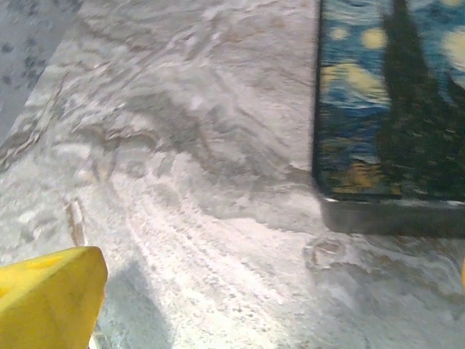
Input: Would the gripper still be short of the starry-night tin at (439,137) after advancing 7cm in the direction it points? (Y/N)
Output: Y
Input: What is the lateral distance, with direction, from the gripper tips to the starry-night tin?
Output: right by 7.8cm
